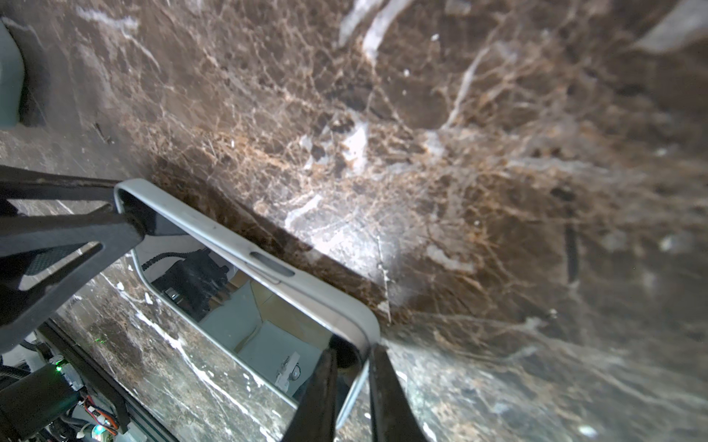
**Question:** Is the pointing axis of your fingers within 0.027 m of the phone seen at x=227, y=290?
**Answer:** No.

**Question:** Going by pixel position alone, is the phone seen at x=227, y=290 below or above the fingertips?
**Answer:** Above.

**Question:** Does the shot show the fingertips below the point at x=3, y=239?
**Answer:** Yes.

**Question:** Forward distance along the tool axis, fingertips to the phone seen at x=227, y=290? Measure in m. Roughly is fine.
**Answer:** 0.04

